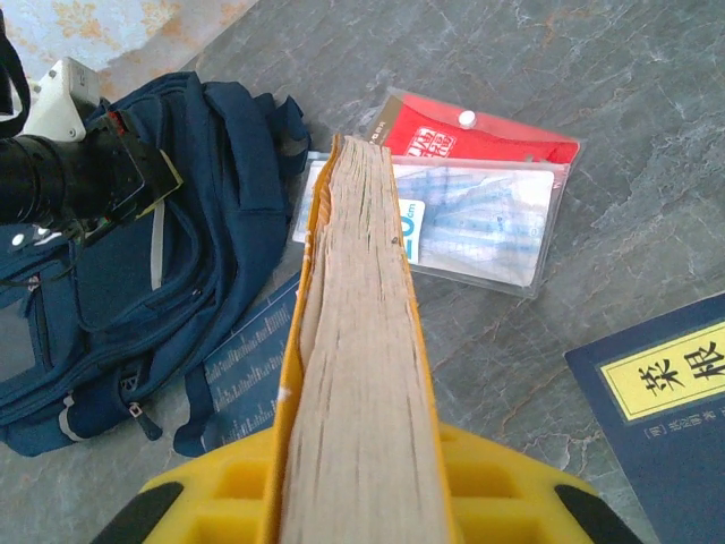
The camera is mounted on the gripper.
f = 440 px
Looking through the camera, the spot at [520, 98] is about 12.7 inches away.
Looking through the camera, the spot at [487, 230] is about 12.0 inches away.
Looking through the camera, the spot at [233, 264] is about 14.9 inches away.
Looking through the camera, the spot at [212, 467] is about 2.7 inches away.
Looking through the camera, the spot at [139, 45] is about 22.6 inches away.
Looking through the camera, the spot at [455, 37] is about 14.3 inches away.
